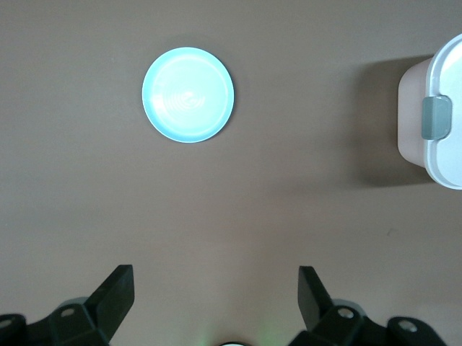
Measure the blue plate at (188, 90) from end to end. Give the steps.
Physical span ~ 18.5 cm
Edge pixels: (188, 47), (188, 142)
Span in pixels = 142 - 47 = 95 px
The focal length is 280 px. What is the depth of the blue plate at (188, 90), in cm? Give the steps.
Distance from the camera = focal length * physical span / span in pixels = 280 * 18.5 / 95 = 54.5 cm
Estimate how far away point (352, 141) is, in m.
0.583
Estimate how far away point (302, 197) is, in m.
0.611
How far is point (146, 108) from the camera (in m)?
0.567
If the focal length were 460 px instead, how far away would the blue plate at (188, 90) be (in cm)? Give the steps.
Distance from the camera = focal length * physical span / span in pixels = 460 * 18.5 / 95 = 89.6 cm
